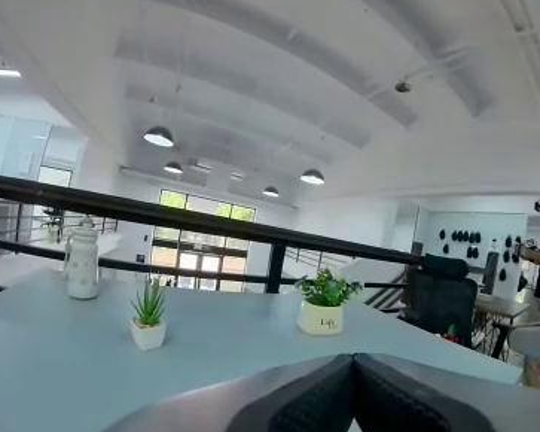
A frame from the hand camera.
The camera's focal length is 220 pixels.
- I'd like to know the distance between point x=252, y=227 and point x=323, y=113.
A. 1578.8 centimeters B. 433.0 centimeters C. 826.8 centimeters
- B
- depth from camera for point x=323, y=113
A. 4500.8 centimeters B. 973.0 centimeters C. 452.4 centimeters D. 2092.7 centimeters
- C
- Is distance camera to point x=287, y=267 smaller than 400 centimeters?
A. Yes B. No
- B
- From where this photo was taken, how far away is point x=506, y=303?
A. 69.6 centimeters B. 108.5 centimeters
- B
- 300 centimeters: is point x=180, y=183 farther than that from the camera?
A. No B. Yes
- B
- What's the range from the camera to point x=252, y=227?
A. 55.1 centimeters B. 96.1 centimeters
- B
